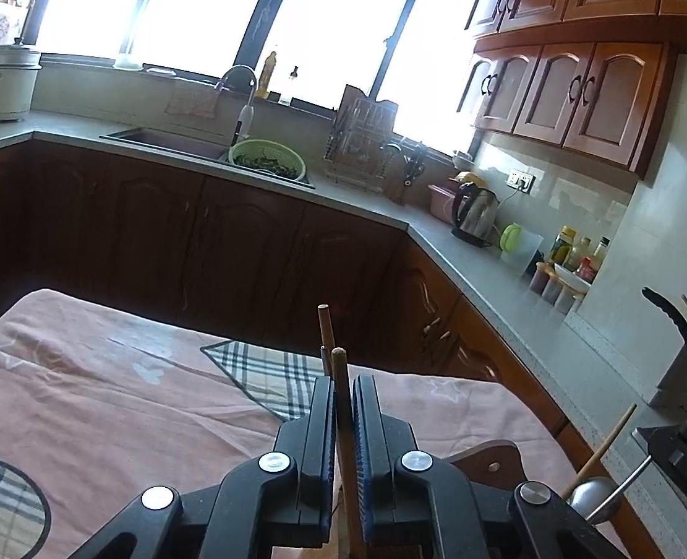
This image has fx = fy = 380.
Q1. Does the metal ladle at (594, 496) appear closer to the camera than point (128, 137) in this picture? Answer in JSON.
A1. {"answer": true}

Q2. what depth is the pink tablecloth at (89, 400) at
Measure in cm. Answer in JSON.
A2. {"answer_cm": 33}

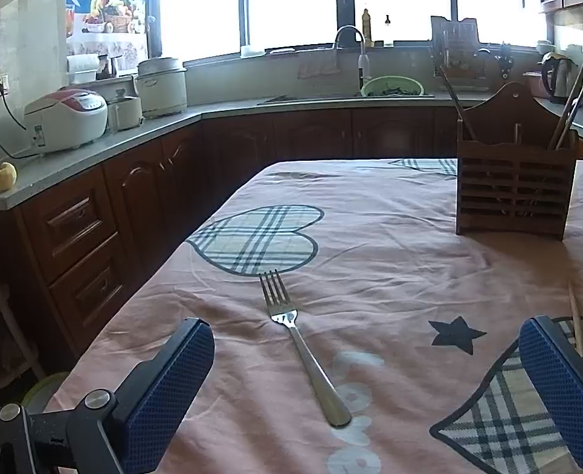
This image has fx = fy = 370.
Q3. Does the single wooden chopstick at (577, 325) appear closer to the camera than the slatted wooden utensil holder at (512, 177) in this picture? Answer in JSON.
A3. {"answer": true}

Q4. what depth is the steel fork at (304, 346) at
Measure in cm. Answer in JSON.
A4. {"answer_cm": 32}

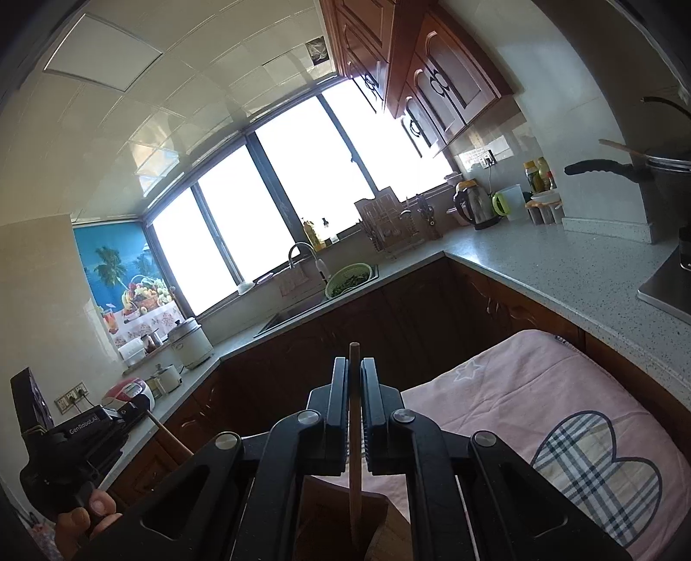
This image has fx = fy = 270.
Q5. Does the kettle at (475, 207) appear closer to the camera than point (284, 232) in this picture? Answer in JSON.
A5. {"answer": true}

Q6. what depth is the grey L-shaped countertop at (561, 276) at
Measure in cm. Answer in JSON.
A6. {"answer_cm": 41}

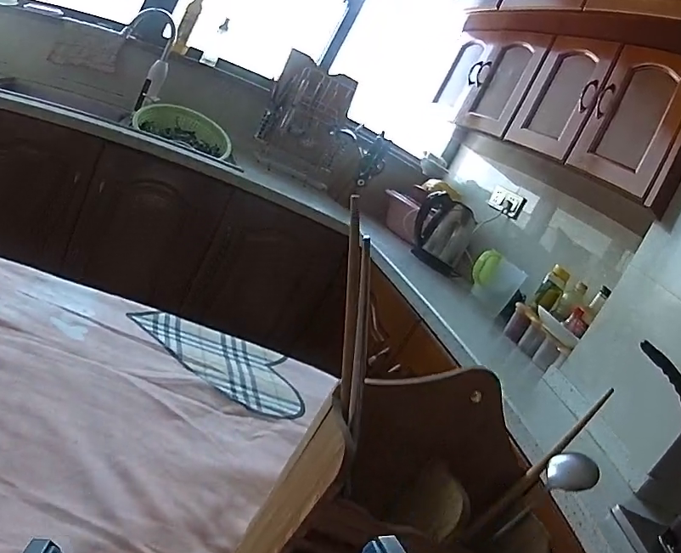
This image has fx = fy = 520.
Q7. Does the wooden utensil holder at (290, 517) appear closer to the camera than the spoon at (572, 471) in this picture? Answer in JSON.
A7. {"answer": true}

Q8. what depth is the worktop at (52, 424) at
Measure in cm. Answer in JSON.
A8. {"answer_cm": 34}

